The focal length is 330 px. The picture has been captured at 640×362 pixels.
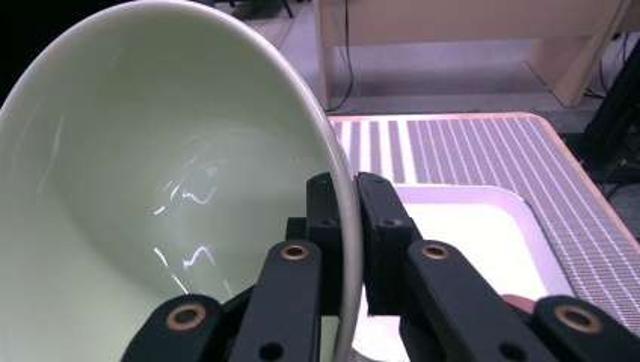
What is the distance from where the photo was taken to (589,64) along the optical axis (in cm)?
142.5

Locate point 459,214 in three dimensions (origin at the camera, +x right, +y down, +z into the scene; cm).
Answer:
(12.4, 3.0, 28.9)

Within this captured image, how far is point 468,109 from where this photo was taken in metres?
1.615

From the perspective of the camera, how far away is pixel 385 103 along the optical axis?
1735 millimetres

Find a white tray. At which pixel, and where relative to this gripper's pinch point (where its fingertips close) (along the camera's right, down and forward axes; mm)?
(468, 234), offset (115, 38, 160)

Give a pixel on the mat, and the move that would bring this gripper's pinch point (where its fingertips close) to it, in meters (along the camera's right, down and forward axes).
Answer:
(468, 147), offset (0.154, -0.043, 0.245)

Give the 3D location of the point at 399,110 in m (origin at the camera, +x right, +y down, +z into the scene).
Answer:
(0.405, -0.354, 1.661)

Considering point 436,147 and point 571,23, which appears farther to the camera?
point 571,23

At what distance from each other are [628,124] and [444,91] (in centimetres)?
80.6

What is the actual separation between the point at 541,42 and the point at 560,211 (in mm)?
1908

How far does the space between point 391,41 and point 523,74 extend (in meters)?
0.909

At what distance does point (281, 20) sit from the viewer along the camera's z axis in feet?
9.486

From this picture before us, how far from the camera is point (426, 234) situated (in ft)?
0.905

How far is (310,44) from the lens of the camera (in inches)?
93.63

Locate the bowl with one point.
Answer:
(165, 196)

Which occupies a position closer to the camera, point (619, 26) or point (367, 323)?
point (367, 323)

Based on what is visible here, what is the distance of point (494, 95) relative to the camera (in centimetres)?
168.2

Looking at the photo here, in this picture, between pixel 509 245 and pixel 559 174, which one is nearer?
pixel 509 245

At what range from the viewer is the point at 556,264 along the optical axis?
23.0 centimetres

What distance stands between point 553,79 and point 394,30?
923 mm
